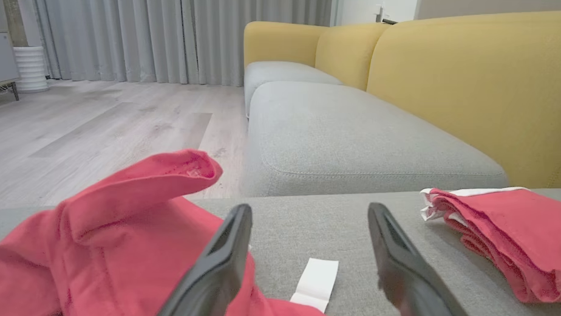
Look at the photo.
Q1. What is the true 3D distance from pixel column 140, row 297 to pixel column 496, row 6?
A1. About 148.2 centimeters

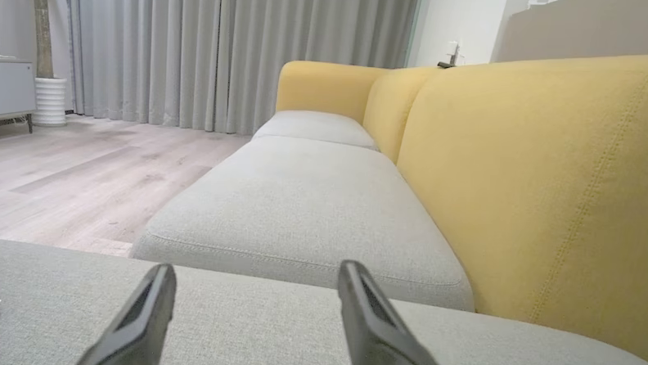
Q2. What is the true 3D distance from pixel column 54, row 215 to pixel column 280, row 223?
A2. About 117.9 centimeters

